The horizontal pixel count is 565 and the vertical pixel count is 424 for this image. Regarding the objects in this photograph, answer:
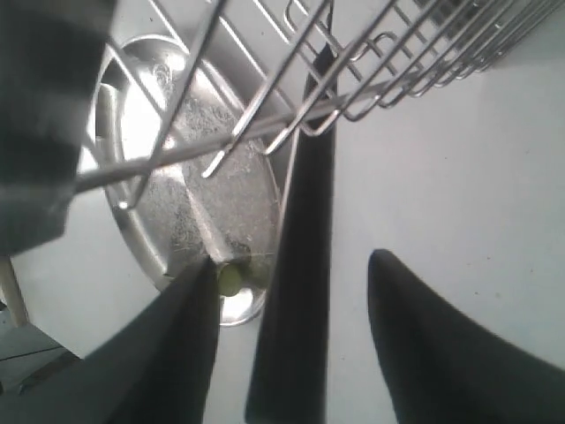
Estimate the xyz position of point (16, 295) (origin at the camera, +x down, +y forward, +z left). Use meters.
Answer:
(0.192, 0.818, 0.494)

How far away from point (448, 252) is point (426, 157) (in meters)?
0.05

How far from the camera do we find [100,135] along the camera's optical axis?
0.45 m

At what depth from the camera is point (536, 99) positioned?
0.19 metres

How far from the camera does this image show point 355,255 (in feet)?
0.92

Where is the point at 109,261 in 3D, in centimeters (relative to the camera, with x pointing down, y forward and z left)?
(8.2, 52.3, 20.5)

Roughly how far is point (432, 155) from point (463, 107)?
1.16 inches

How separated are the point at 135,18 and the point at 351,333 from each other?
0.31 metres

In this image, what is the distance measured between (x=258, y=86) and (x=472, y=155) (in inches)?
5.93

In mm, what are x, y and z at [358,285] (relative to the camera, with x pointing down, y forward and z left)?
(61, 284, -50)

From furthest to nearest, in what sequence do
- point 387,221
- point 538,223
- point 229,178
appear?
point 229,178, point 387,221, point 538,223

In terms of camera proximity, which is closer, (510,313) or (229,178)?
(510,313)

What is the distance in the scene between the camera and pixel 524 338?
221mm

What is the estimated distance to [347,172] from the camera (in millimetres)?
270

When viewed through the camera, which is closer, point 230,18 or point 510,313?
point 510,313

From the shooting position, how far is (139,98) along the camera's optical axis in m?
0.41

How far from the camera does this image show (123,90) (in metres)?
0.42

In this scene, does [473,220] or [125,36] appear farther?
[125,36]

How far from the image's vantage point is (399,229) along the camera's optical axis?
0.835 feet

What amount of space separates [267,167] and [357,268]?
0.314 ft

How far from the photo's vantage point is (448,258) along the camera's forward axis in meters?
0.24

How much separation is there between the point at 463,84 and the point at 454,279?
4.08 inches

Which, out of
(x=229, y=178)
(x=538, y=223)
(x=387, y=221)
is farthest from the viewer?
(x=229, y=178)
